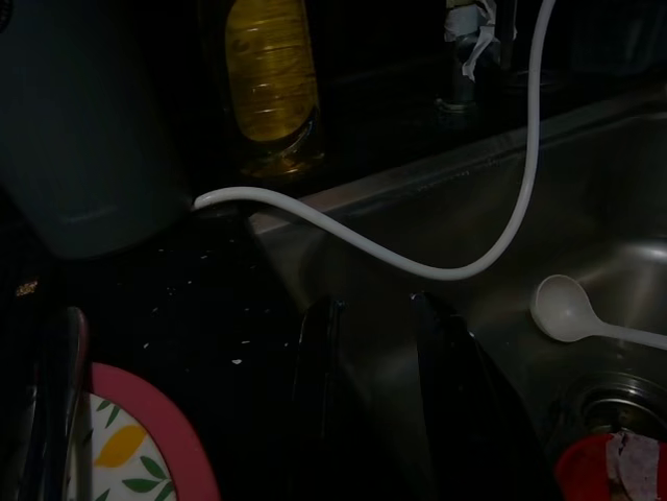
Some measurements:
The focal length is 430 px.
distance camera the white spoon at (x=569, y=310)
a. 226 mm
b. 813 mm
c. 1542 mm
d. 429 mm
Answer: d
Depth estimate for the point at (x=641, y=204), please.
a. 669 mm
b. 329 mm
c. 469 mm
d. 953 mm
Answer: c
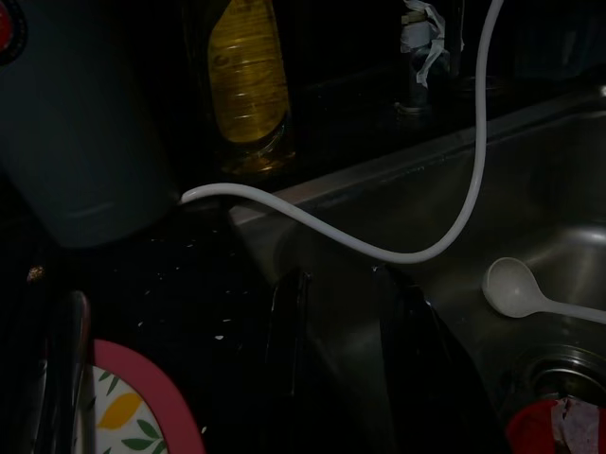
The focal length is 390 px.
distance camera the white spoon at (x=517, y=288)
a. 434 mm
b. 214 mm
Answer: a
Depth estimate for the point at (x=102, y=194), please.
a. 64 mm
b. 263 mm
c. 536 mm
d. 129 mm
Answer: b
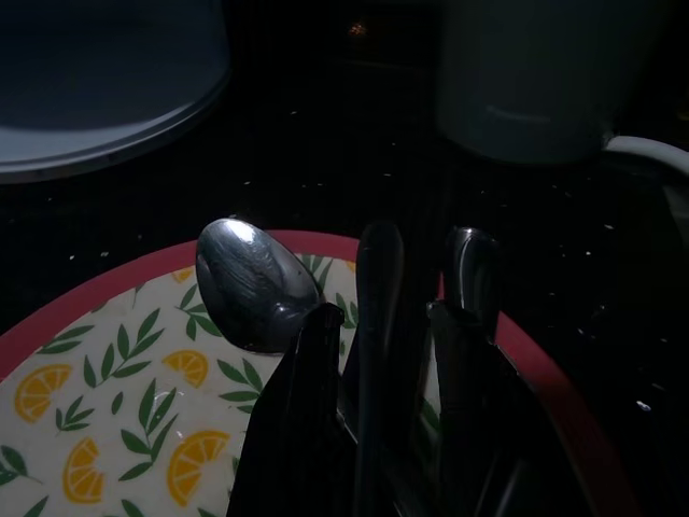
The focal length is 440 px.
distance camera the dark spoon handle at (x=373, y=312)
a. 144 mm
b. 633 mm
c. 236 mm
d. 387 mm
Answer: a
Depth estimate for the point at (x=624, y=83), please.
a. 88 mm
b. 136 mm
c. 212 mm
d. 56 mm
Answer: c
